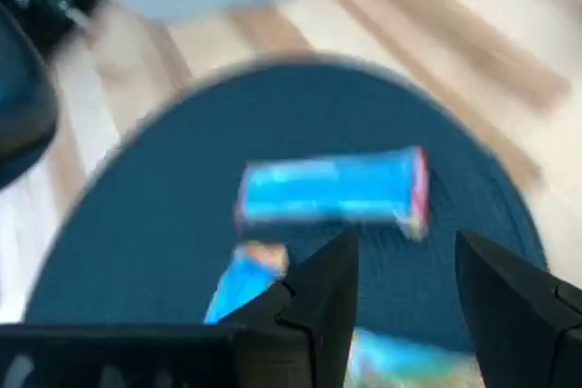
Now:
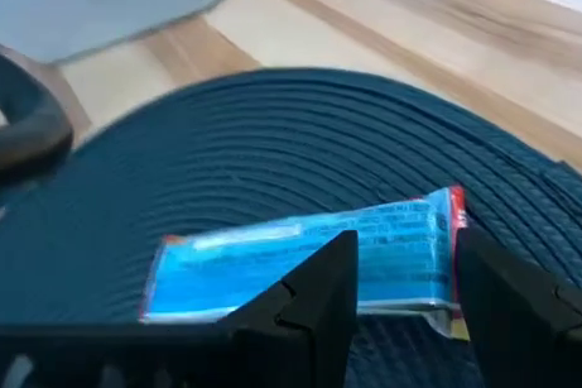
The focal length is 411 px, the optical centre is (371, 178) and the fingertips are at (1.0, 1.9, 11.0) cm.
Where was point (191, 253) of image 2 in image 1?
[270, 176]
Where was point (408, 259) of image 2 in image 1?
[389, 188]
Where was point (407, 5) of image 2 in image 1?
[415, 19]
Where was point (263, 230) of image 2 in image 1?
[312, 165]
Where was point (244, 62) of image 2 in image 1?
[303, 45]
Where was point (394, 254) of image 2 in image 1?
[381, 187]
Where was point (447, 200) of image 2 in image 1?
[414, 154]
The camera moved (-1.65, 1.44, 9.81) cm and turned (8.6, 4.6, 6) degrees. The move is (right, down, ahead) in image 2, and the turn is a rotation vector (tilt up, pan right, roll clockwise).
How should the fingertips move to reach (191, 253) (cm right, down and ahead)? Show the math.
Match in image 1: (270, 176)
Lens distortion: small
With the camera's turn undone = (270, 176) rotated by (-8.6, -4.6, -6) degrees = (236, 252)
Shift in x = 236 - 191 = 45 px
Pixels from centre = 236 - 371 = -135 px
Depth = (focal length × move right - pixels from centre × move ahead) / shift = (411 × (-1.65) - (-135) × 9.81) / 45 = (-678.15 - (-1324.35)) / 45 = 646.2 / 45 = 14.4 cm
Right of the camera = (x - centre x) × depth / focal length = (191 - 371) × 14.4 / 411 = -6.3 cm
Down from the camera = (y - centre y) × depth / focal length = (253 - 178) × 14.4 / 411 = 2.6 cm
From the fingertips = (right, down, depth) - fingertips = (-6.3, 2.6, 14.4) - (1.0, 1.9, 11.0) = (-7.3, 0.7, 3.4) cm
Would closing now pinch that exact spot? no
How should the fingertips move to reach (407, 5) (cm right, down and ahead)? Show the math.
Match in image 1: (415, 19)
Lens distortion: small
With the camera's turn undone = (415, 19) rotated by (-8.6, -4.6, -6) degrees = (368, 85)
Shift in y = 85 - 5 = 80 px
Pixels from centre = 85 - 178 = -93 px
Depth = (focal length × move down - pixels from centre × move ahead) / shift = (411 × 1.44 - (-93) × 9.81) / 80 = (591.84 - (-912.33)) / 80 = 1504.17 / 80 = 18.8 cm
Right of the camera = (x - centre x) × depth / focal length = (407 - 371) × 18.8 / 411 = 1.6 cm
Down from the camera = (y - centre y) × depth / focal length = (5 - 178) × 18.8 / 411 = -7.9 cm
From the fingertips = (right, down, depth) - fingertips = (1.6, -7.9, 18.8) - (1.0, 1.9, 11.0) = (0.6, -9.8, 7.8) cm
Would closing now pinch that exact spot? no
